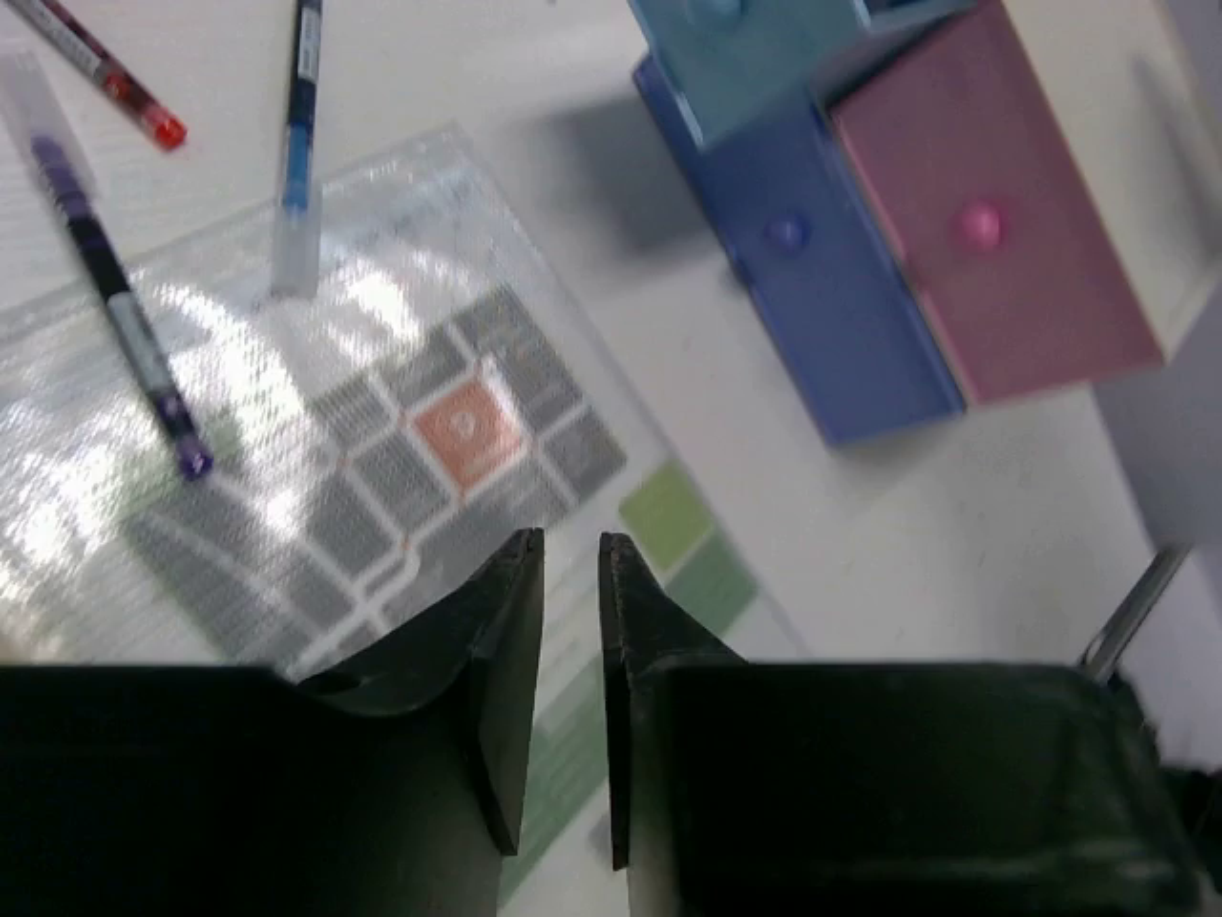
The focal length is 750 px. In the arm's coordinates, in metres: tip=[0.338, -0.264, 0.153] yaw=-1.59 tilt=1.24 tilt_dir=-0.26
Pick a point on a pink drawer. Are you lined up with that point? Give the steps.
Pink drawer: pixel (951, 138)
Going straight down, the gripper lands at: (360, 604)
Gap right in the picture ≈ 0.177 m
Gap up in the picture ≈ 0.183 m
Picture right, in the arm's axes = (cos(yaw), sin(yaw)) = (cos(-1.59), sin(-1.59)) = (-0.019, -1.000)
Picture up, in the arm's axes = (-sin(yaw), cos(yaw)) = (1.000, -0.019)
Move = gap right × picture right + gap up × picture up = 0.177 × (-0.019, -1.000) + 0.183 × (1.000, -0.019) = (0.180, -0.180) m
Goal = tip + move = (0.338, -0.264) + (0.180, -0.180) = (0.518, -0.444) m
Distance to move = √(0.180² + (-0.180)²) = 0.255 m
Lined up (within 0.02 m)? 0.255 ≥ 0.02, so no
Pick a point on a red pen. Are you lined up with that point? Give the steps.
Red pen: pixel (155, 123)
Going straight down, the gripper lands at: (360, 604)
Gap right in the picture ≈ -0.086 m
Gap up in the picture ≈ 0.154 m
Picture right, in the arm's axes = (cos(yaw), sin(yaw)) = (cos(-1.59), sin(-1.59)) = (-0.019, -1.000)
Picture up, in the arm's axes = (-sin(yaw), cos(yaw)) = (1.000, -0.019)
Move = gap right × picture right + gap up × picture up = -0.086 × (-0.019, -1.000) + 0.154 × (1.000, -0.019) = (0.156, 0.083) m
Goal = tip + move = (0.338, -0.264) + (0.156, 0.083) = (0.494, -0.181) m
Distance to move = √(0.156² + 0.083²) = 0.177 m
Lined up (within 0.02 m)? 0.177 ≥ 0.02, so no
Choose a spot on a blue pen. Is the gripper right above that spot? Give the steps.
Blue pen: pixel (298, 224)
Going straight down, the gripper lands at: (360, 604)
Gap right in the picture ≈ -0.037 m
Gap up in the picture ≈ 0.133 m
Picture right, in the arm's axes = (cos(yaw), sin(yaw)) = (cos(-1.59), sin(-1.59)) = (-0.019, -1.000)
Picture up, in the arm's axes = (-sin(yaw), cos(yaw)) = (1.000, -0.019)
Move = gap right × picture right + gap up × picture up = -0.037 × (-0.019, -1.000) + 0.133 × (1.000, -0.019) = (0.134, 0.034) m
Goal = tip + move = (0.338, -0.264) + (0.134, 0.034) = (0.472, -0.230) m
Distance to move = √(0.134² + 0.034²) = 0.138 m
Lined up (within 0.02 m)? 0.138 ≥ 0.02, so no
